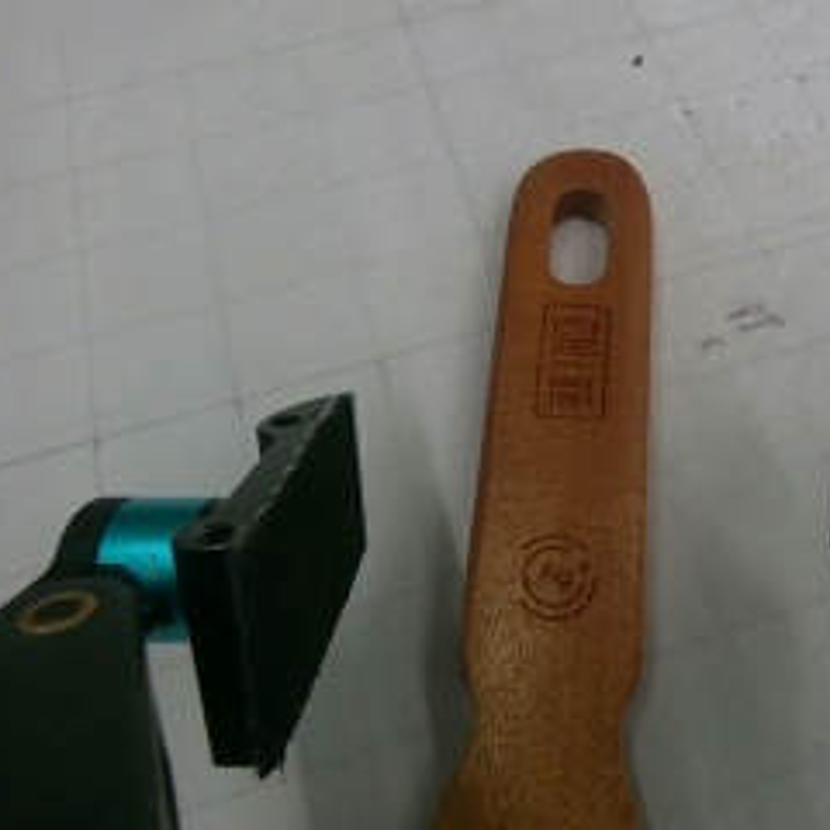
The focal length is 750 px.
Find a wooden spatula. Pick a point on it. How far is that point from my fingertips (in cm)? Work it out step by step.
Where the fingertips would meet: pixel (581, 457), depth ~ 11.2 cm
Wooden spatula: pixel (558, 517), depth ~ 10.5 cm
Ahead = object depth - fingertip depth = 10.5 - 11.2 = -0.7 cm
Right of the fingertips ~ -0.4 cm
Down from the fingertips ~ 0.8 cm
Distance = sqrt(ahead**2 + right**2 + down**2) = sqrt((-0.7)**2 + (-0.4)**2 + 0.8**2) = 1.1 cm
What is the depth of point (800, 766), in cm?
10.0
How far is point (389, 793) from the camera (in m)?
0.100
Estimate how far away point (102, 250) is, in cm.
13.7
